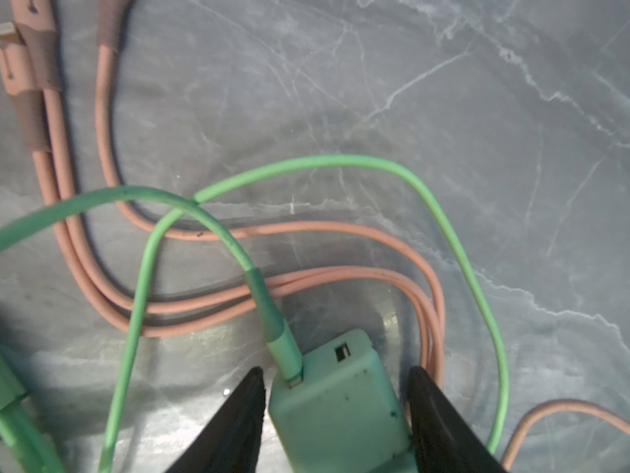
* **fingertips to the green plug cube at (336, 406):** 0.8 cm
